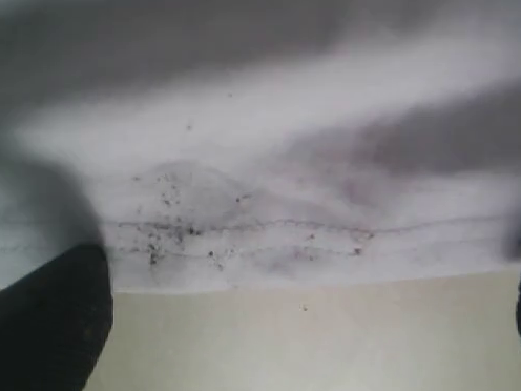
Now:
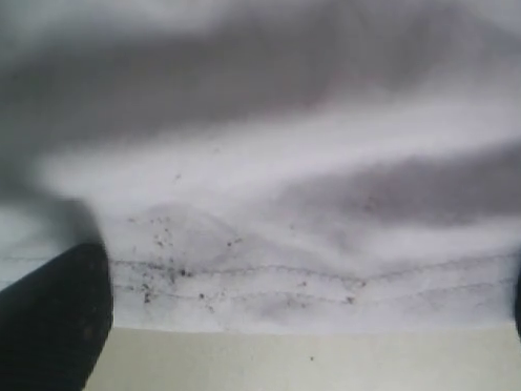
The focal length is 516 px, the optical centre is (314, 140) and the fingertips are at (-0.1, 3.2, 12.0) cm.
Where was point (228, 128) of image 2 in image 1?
[233, 78]
